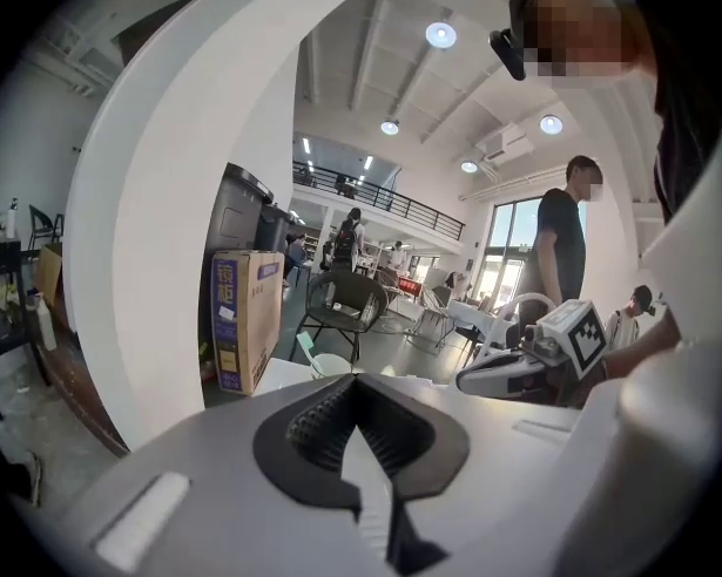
Input: Along the viewing direction, how far away is point (x=451, y=202)?
Output: roughly 5.91 m
Input: Along the viewing direction, how far away is point (x=430, y=131)?
Output: roughly 4.43 m
Input: If you measured from the camera, would point (x=363, y=282) or point (x=345, y=178) be closer?
Output: point (x=363, y=282)
